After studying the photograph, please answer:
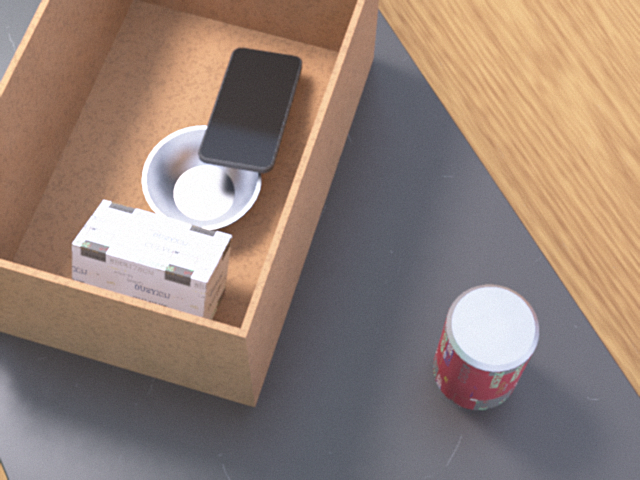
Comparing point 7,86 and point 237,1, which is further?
point 237,1

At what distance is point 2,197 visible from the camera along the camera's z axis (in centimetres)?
97.6

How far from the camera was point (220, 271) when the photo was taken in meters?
0.98

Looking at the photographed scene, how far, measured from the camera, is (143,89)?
3.671 ft

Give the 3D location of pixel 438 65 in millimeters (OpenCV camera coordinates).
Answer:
(203, -298, 1943)

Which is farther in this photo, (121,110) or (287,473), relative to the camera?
(121,110)

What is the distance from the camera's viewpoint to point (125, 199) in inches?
41.97

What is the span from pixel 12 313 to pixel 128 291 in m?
0.10

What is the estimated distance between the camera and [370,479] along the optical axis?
37.70 inches

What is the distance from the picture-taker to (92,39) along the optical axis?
1.08 metres

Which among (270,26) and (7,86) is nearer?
(7,86)

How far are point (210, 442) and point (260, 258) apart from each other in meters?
0.18

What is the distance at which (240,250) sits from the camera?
3.427 ft

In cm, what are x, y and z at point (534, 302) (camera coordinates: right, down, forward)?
(19.4, 5.7, 102.9)

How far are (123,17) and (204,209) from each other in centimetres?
23.6

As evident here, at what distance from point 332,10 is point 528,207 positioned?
82.8 centimetres

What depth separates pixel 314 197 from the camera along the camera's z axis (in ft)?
3.25

